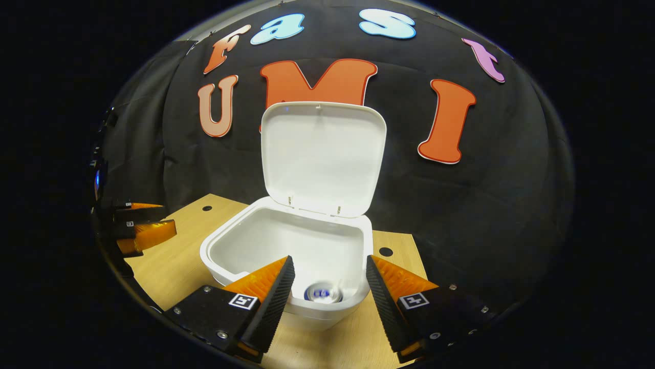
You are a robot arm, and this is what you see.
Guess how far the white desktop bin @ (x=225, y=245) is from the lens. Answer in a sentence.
I'd say 7.0in.
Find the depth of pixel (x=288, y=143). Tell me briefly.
Somewhere near 9.4in.
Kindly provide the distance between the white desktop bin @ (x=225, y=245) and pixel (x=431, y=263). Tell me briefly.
Roughly 30.7in in a straight line.
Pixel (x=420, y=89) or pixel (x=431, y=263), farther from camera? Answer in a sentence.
The more distant is pixel (x=431, y=263).
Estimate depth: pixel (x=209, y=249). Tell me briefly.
Maybe 5.7in.
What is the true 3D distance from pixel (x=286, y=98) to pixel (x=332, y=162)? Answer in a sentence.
The distance is about 13.1in.
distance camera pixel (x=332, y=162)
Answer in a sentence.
The camera is 9.3in from pixel (x=332, y=162).
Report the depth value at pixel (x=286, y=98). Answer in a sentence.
Pixel (x=286, y=98) sits about 15.8in away.
